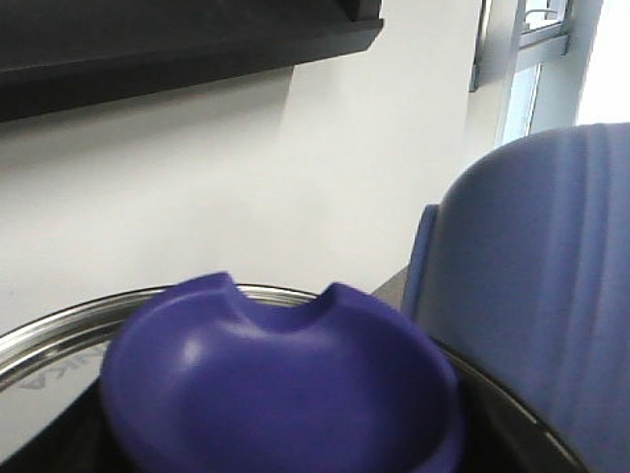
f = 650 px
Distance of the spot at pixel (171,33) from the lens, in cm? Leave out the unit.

32.6

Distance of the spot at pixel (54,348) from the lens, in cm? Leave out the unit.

17.9

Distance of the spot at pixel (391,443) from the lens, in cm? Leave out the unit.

10.6

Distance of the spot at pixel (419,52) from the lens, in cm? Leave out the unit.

68.5

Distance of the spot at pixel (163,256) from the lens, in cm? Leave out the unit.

45.2

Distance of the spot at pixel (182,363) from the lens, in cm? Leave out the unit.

11.4

